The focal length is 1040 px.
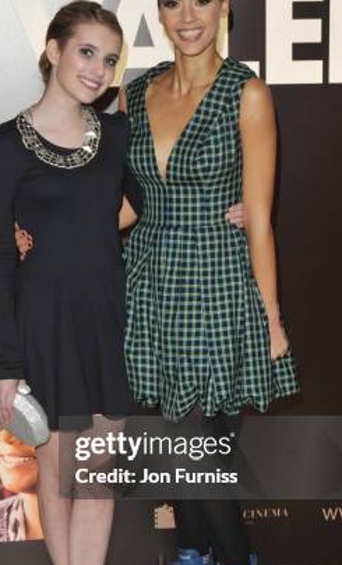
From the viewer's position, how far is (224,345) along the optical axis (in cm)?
219

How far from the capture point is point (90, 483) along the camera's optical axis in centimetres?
222

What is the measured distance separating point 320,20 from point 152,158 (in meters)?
0.79

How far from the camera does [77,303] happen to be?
6.99 ft

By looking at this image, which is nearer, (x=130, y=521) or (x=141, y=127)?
(x=141, y=127)

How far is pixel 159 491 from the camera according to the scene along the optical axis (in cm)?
285

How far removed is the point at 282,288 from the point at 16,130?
1.01m

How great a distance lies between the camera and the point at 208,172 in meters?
2.16

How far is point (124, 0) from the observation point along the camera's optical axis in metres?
2.66

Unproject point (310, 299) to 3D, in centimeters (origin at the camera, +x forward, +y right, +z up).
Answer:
(283, 38, -5)

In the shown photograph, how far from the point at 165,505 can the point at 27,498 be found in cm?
39

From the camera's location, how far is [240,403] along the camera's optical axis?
2254 mm

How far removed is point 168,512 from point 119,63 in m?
1.23

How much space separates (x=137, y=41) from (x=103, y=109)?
0.63 feet

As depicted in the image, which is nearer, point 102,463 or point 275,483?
point 102,463

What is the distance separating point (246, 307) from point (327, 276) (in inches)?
27.0

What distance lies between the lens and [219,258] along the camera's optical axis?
2185 millimetres

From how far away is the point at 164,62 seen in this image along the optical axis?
99.8 inches

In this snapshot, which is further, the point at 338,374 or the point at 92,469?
the point at 338,374

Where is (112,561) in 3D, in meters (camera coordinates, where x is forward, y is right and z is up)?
(2.91, -0.17, -0.79)

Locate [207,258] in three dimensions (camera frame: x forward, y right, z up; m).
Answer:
(2.18, 0.08, 0.05)
